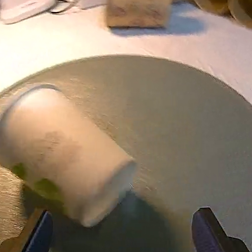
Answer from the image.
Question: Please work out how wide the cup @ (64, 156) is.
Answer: Roughly 5.7cm

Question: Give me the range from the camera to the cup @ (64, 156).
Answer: Roughly 15.1cm

